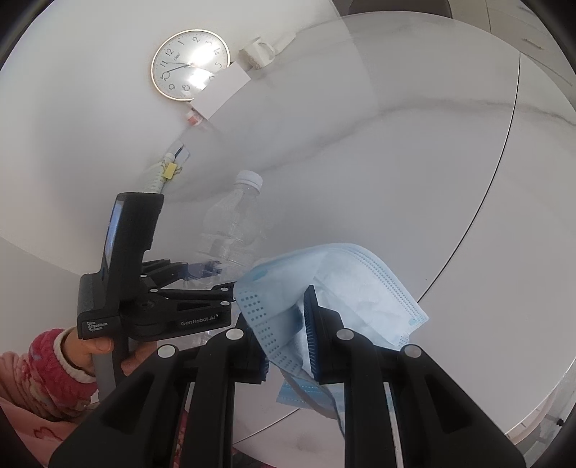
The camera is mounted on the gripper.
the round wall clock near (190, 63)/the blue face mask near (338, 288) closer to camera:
the blue face mask
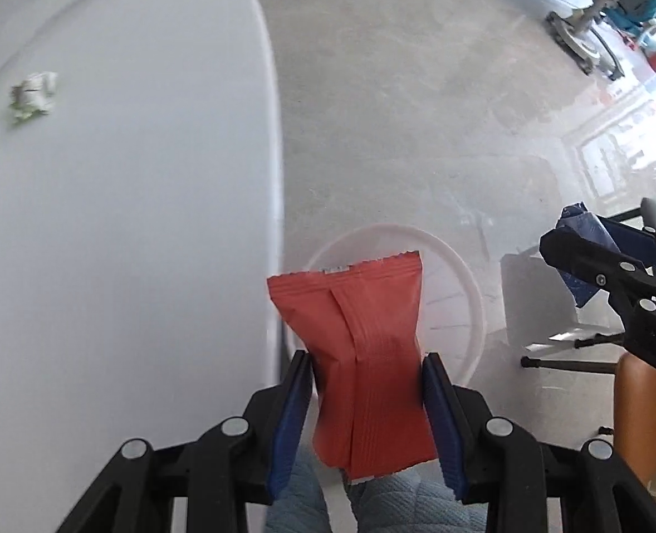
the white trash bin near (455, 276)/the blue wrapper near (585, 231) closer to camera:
the blue wrapper
